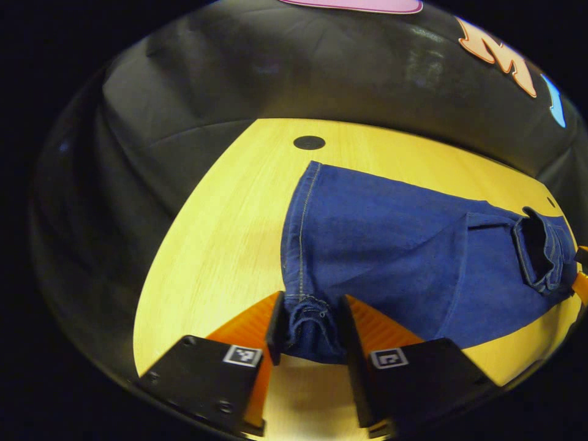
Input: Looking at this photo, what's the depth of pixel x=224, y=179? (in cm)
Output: Around 24.7 cm.
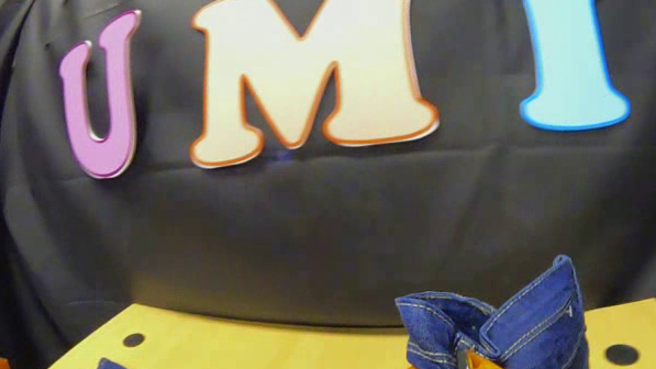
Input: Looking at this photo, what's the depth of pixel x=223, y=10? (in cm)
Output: Around 51.9 cm.
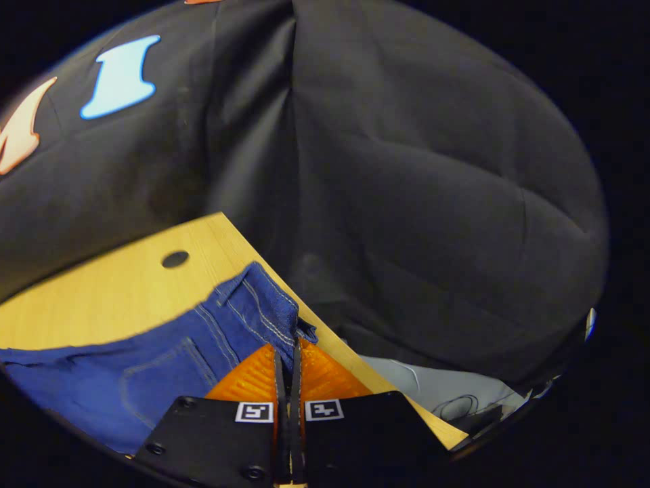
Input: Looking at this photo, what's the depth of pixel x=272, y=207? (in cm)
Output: Around 58.0 cm.
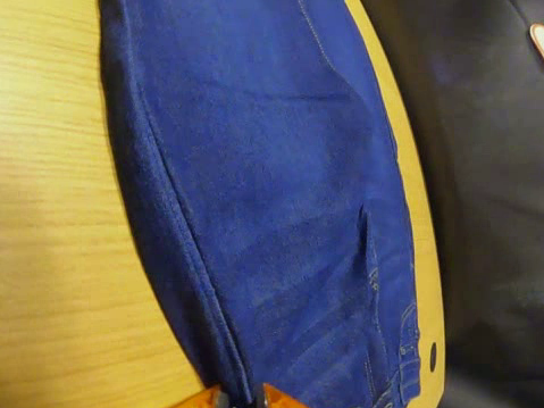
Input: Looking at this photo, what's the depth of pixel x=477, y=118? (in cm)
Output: Around 61.3 cm.
